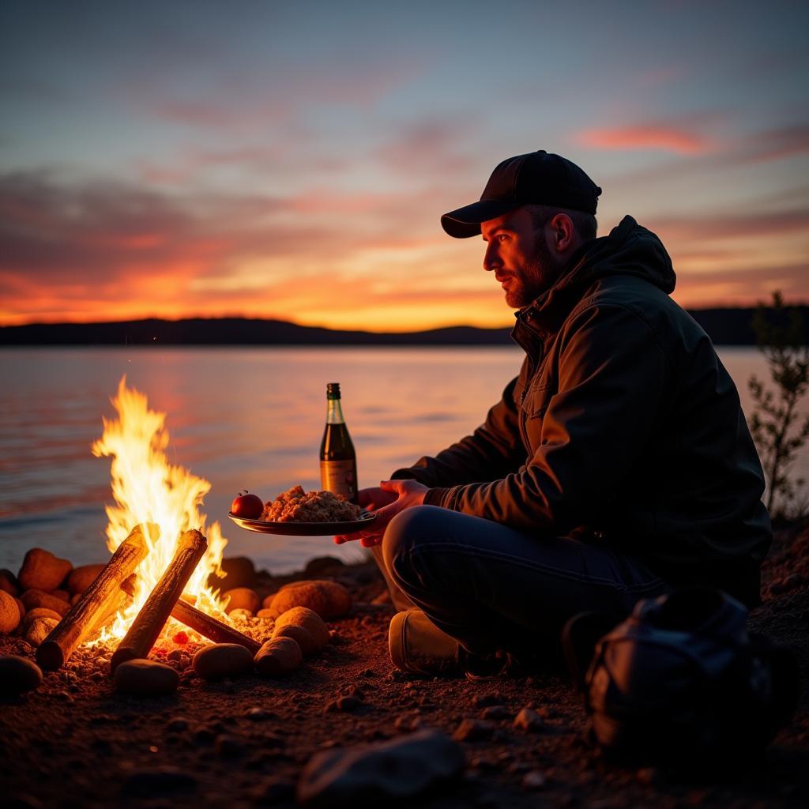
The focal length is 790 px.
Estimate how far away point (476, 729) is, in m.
3.098
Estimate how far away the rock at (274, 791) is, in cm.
255.1
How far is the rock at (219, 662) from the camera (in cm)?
413.3
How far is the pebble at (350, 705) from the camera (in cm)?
360.5
